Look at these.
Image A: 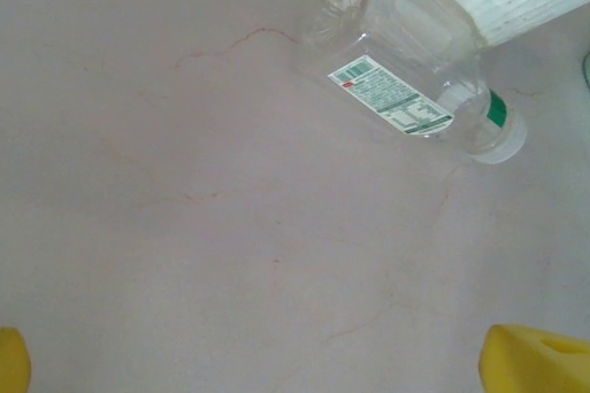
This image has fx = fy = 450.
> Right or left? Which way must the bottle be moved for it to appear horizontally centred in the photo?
Left.
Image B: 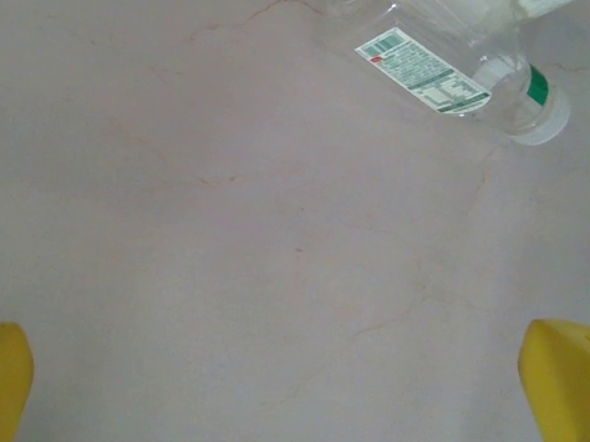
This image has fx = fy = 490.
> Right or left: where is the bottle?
Right.
